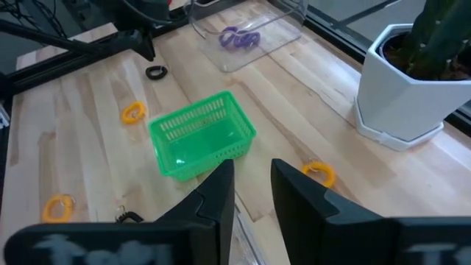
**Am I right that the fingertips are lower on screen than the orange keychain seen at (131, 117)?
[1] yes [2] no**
1

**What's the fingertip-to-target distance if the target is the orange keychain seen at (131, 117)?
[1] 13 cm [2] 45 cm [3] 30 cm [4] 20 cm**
2

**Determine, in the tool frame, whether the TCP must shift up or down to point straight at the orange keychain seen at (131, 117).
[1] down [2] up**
1

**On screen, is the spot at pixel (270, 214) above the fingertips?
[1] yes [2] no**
2

